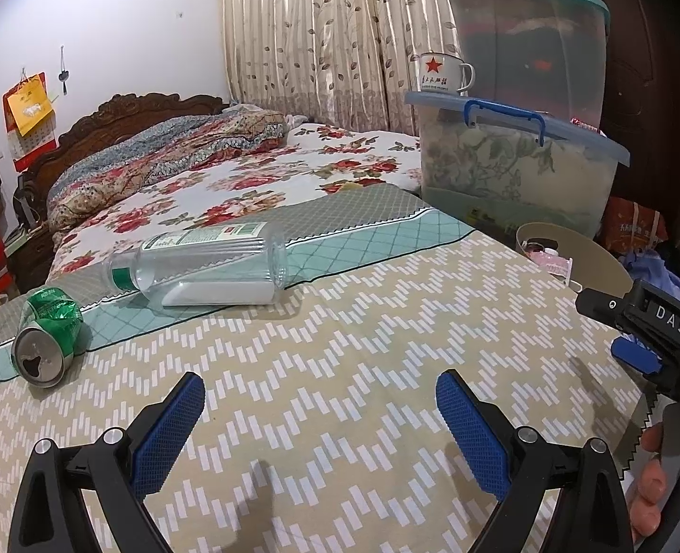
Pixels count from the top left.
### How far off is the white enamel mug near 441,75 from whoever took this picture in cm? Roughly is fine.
Approximately 45 cm.

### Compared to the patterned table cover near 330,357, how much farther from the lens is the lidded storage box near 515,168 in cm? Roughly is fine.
by 24 cm

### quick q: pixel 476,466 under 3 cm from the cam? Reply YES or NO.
NO

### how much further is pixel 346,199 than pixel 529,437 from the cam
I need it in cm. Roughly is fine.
Just about 41 cm.

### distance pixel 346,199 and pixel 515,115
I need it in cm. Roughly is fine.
Looks like 33 cm.

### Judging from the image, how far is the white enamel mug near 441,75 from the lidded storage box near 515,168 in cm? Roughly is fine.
roughly 23 cm

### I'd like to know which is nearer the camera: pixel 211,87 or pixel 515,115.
Should be pixel 515,115.

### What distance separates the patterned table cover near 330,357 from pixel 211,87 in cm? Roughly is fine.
Roughly 254 cm in a straight line.

